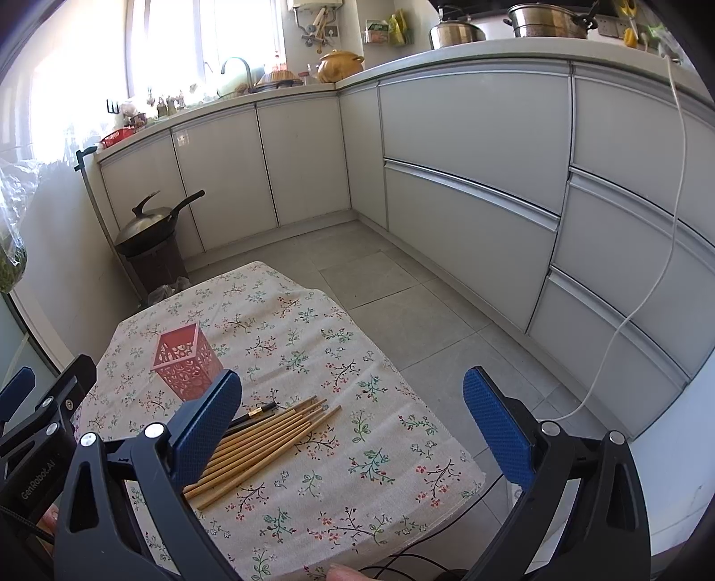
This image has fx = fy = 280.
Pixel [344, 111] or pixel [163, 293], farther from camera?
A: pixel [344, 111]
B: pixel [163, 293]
A: pixel [344, 111]
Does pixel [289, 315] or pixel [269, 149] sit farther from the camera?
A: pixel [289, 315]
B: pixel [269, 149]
B: pixel [269, 149]
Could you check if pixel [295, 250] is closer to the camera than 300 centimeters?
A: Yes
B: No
A: Yes
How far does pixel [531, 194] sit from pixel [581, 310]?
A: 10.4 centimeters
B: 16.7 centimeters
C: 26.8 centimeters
C: 26.8 centimeters
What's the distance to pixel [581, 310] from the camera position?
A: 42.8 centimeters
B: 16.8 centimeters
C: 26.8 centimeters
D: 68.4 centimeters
A: 42.8 centimeters
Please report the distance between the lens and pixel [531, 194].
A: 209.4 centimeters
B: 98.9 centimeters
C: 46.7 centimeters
C: 46.7 centimeters
